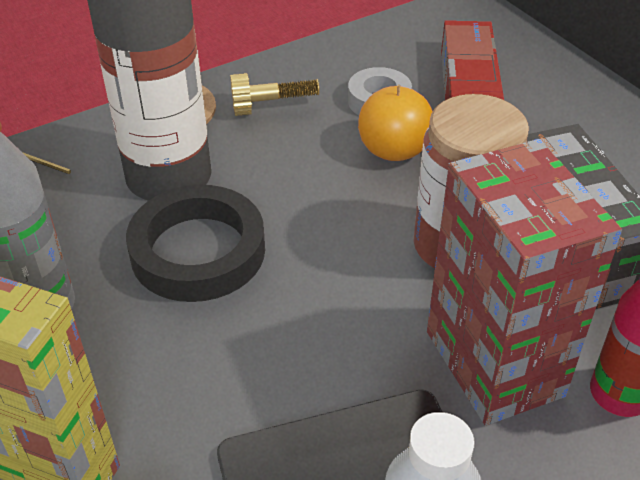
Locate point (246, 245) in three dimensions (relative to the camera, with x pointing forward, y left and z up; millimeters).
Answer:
(680, 57, -4)

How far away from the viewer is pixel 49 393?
461 millimetres

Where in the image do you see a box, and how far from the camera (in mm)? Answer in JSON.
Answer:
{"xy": [517, 277], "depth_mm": 488}

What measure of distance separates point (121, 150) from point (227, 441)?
0.280 metres

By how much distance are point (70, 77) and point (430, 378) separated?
60.74 inches

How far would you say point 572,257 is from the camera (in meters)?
0.493

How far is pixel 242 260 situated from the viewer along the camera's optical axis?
66.8cm

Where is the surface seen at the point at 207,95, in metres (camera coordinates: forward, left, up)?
(0.854, 0.110, 0.141)

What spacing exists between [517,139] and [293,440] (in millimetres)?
256

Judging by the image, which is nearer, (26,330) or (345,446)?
(26,330)

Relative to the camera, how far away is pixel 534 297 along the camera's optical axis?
506mm

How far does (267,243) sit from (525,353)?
25.0 cm

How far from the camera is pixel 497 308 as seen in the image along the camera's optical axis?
0.523 m

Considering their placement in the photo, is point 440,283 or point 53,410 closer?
point 53,410

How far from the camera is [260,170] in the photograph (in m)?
0.780

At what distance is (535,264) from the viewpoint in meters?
0.483

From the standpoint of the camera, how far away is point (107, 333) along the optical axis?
64.9 centimetres

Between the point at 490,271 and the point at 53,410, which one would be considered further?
the point at 490,271
